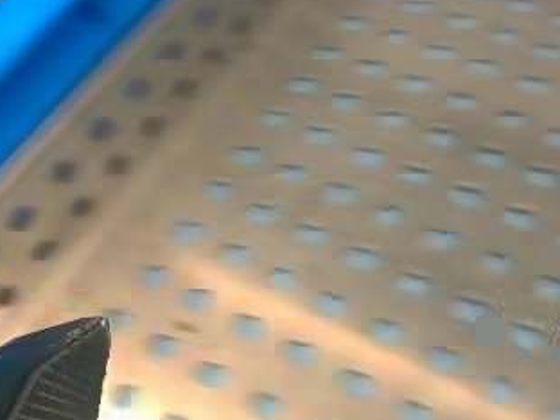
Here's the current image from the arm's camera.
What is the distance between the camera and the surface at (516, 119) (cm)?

From where the picture was taken, the surface at (516, 119) is about 23 centimetres away.

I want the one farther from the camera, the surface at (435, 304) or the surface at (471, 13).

Between the surface at (435, 304) and the surface at (471, 13), the one lying at greater depth is the surface at (471, 13).

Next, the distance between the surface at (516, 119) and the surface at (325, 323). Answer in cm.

distance from the surface at (516, 119) to the surface at (325, 323) is roughly 9 centimetres

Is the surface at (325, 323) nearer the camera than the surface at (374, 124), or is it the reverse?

Between the surface at (325, 323) and the surface at (374, 124), the lens is nearest to the surface at (325, 323).

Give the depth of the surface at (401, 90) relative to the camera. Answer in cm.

Measured from the camera, the surface at (401, 90) is 24 centimetres away.

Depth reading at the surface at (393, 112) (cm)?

The depth at the surface at (393, 112) is 23 centimetres.

